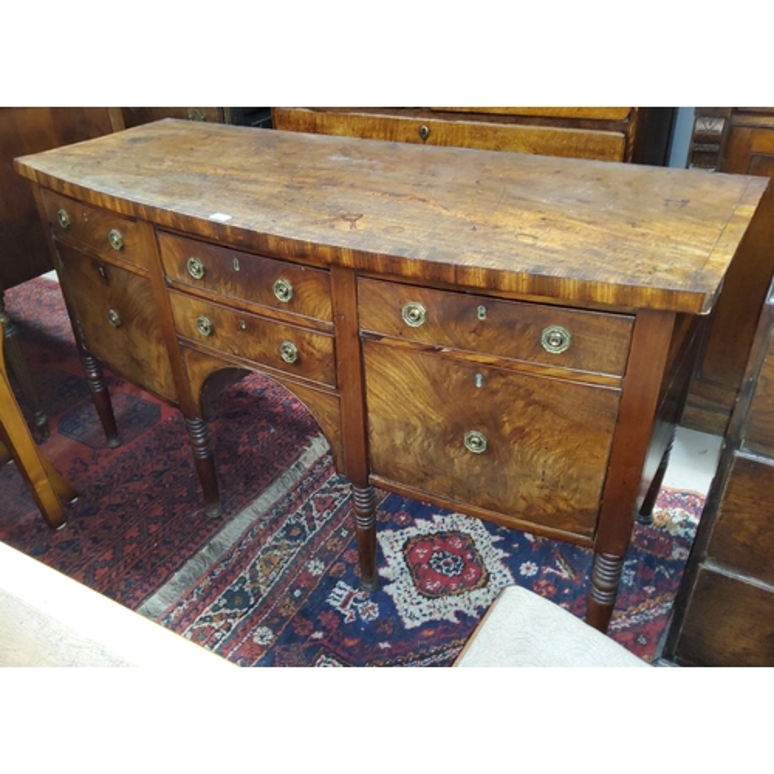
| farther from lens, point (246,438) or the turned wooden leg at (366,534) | point (246,438) |
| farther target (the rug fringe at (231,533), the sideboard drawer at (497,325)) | the rug fringe |
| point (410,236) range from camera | 6 feet |
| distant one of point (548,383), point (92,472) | point (92,472) |
